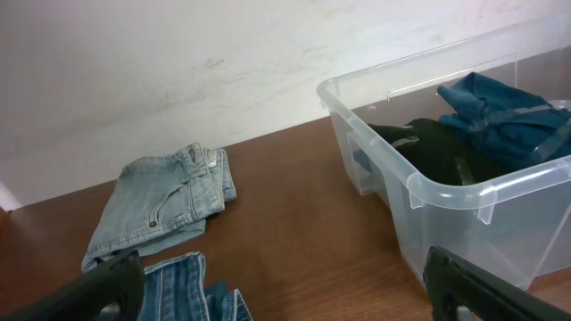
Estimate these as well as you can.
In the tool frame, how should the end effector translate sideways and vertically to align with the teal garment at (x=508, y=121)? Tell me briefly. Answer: Move the gripper 23.4 cm right and 2.3 cm down.
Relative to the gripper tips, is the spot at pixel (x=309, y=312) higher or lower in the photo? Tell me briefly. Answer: In the photo, the spot at pixel (x=309, y=312) appears lower than the gripper tips.
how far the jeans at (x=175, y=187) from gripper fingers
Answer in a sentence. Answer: The distance from the fingertips to the jeans at (x=175, y=187) is 41.9 cm.
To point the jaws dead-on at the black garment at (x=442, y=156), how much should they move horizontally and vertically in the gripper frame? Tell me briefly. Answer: Move 16.1 cm right and 5.4 cm down.
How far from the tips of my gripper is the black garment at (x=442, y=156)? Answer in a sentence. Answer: From the end effector fingertips to the black garment at (x=442, y=156) it is 26.0 cm.
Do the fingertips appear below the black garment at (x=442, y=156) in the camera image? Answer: Yes.
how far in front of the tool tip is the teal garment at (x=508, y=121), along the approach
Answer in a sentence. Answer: The forward distance from the fingertips along the gripper's pointing direction to the teal garment at (x=508, y=121) is 21.9 cm.
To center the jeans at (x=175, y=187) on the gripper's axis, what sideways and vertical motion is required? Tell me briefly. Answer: Move 18.2 cm left and 17.5 cm down.
